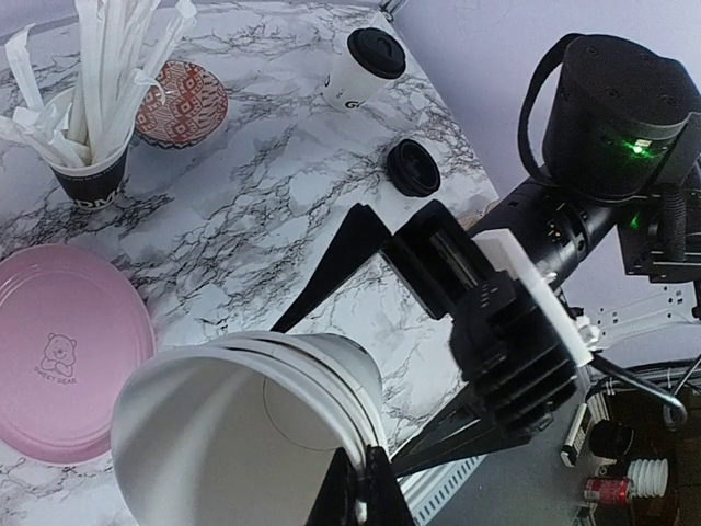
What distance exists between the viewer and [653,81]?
10.2 centimetres

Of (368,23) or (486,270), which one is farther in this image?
(368,23)

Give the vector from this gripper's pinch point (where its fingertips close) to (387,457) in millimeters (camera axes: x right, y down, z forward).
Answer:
(6, -7, -10)

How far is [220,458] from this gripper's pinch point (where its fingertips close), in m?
0.076

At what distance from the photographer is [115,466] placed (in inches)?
3.78

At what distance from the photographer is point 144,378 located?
103mm

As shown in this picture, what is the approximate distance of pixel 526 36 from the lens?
0.563m

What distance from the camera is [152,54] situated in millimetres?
184

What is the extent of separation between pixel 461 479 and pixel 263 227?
17.24 inches

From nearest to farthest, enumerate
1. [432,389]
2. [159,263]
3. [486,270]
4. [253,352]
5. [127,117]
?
[253,352] → [486,270] → [127,117] → [159,263] → [432,389]

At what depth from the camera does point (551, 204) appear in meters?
0.166

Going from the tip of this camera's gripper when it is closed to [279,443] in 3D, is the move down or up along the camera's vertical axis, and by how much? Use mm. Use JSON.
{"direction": "down", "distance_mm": 27}

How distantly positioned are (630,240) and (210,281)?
14.34 inches

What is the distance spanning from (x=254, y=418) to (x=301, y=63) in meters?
0.527

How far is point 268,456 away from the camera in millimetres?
149

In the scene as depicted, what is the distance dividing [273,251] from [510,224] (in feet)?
0.962

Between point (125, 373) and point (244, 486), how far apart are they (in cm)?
23.1

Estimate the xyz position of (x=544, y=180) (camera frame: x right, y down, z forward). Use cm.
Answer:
(9.7, -4.7, 17.1)

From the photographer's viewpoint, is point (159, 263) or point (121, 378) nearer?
point (121, 378)

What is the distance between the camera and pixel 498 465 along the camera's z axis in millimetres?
506

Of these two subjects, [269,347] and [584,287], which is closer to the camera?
[269,347]

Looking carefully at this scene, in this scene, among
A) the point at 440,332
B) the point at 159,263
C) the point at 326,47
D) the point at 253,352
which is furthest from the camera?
the point at 326,47

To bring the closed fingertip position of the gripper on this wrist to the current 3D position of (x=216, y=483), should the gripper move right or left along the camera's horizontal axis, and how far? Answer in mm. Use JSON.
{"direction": "left", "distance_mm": 58}

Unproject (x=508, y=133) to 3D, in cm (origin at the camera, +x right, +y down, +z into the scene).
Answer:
(31.2, -28.3, 68.5)

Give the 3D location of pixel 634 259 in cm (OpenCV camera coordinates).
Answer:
(16.0, -0.7, 17.3)

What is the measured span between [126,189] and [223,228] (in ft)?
0.390

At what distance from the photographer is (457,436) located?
0.549ft
